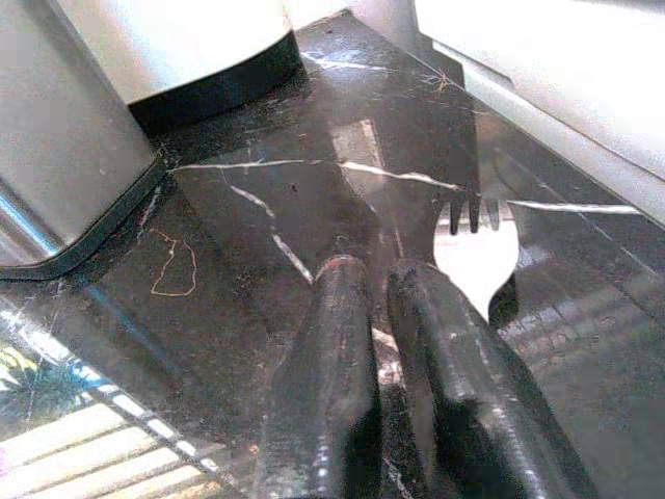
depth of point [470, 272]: 133 millimetres
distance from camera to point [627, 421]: 91 millimetres
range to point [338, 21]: 441 millimetres
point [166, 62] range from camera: 303 millimetres
